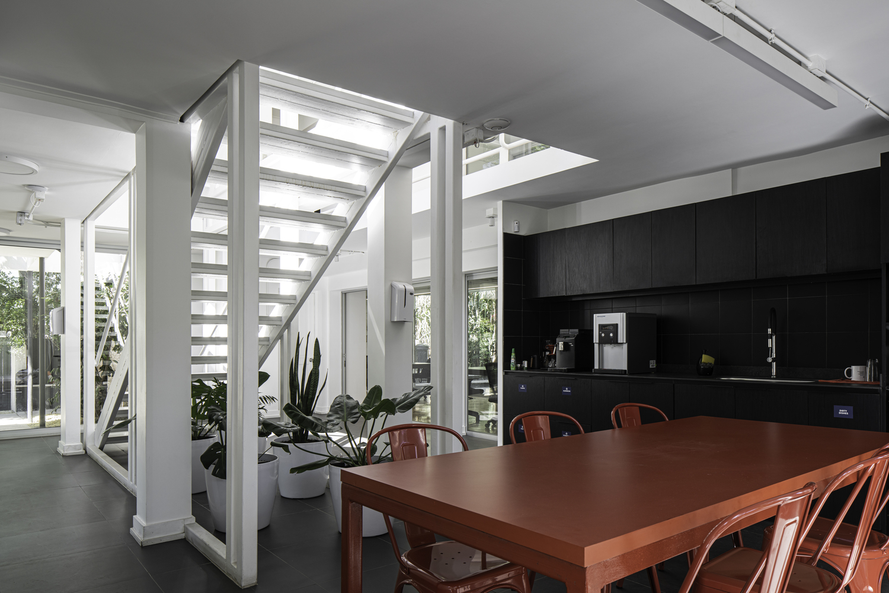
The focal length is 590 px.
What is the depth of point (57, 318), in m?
6.324
